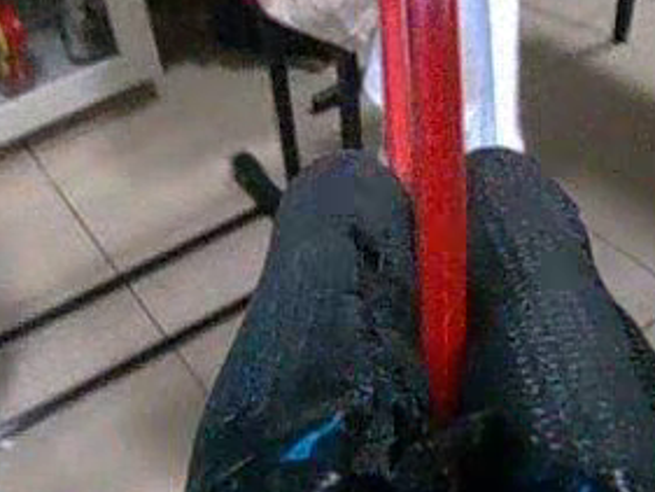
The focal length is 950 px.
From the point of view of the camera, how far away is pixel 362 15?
0.96 m

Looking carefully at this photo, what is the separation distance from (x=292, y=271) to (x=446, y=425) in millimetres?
16

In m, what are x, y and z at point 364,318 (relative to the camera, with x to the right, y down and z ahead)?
(0.003, 0.005, 0.066)

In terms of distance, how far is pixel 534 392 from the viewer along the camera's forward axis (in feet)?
0.20

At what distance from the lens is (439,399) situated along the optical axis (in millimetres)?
67

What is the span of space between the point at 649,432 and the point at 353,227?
0.03 m

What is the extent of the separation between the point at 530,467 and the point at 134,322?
1229 mm

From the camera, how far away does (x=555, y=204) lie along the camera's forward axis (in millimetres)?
82

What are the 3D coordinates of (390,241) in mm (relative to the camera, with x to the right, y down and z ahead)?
(5, 0, 73)

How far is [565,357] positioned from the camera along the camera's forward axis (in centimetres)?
6.3

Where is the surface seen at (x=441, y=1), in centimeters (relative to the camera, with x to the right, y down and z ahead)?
(0.8, -1.7, 6.6)

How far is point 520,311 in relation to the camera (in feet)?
0.22

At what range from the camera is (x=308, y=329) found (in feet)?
0.21

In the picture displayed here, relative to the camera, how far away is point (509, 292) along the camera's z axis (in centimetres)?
6.9

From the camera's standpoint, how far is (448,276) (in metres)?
0.07
